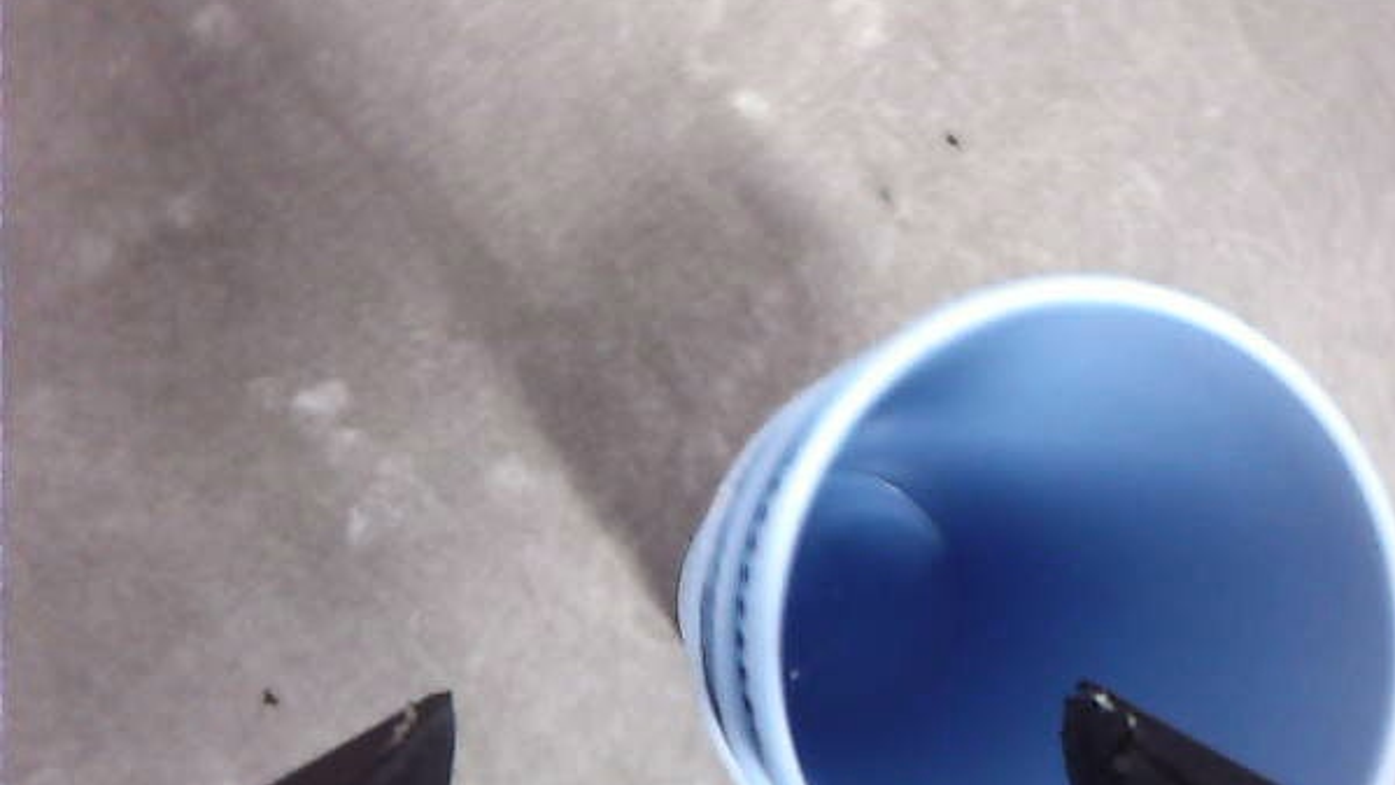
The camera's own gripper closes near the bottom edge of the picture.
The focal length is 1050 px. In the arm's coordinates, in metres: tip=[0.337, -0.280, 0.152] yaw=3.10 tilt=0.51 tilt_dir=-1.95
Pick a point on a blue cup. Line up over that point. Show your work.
Blue cup: pixel (1074, 478)
Spot straight below the gripper: (771, 763)
Error right in the picture ≈ 0.062 m
Error up in the picture ≈ 0.042 m
Picture right, in the arm's axes = (cos(yaw), sin(yaw)) = (cos(3.10), sin(3.10)) = (-0.999, 0.042)
Picture up, in the arm's axes = (-sin(yaw), cos(yaw)) = (-0.042, -0.999)
Move = error right × picture right + error up × picture up = 0.062 × (-0.999, 0.042) + 0.042 × (-0.042, -0.999) = (-0.064, -0.039) m
Goal = tip + move = (0.337, -0.280) + (-0.064, -0.039) = (0.273, -0.319) m
Distance to move = √((-0.064)² + (-0.039)²) = 0.075 m
Lined up to begin with (within 0.02 m)? 0.075 ≥ 0.02, so no
